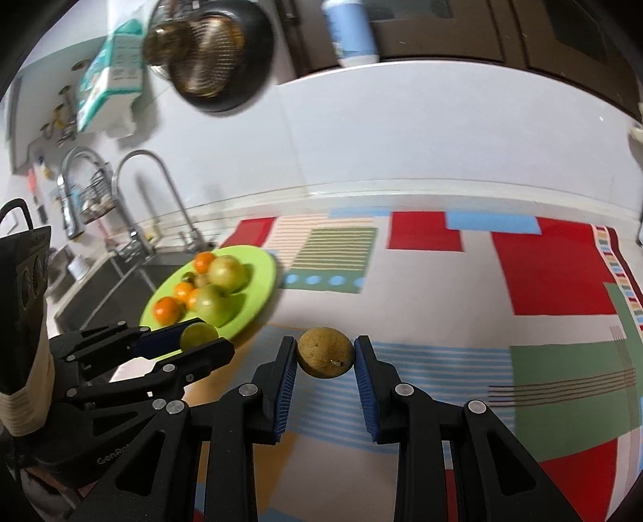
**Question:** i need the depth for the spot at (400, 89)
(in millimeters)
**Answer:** 258 millimeters.

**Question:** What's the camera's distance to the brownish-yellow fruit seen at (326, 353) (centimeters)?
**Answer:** 10.2 centimeters.

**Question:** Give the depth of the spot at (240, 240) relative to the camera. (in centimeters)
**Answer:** 43.1 centimeters.

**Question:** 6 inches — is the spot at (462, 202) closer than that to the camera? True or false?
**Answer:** False.

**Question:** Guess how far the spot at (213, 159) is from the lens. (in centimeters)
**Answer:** 42.5 centimeters.

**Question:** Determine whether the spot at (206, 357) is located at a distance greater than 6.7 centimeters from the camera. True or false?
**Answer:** True.

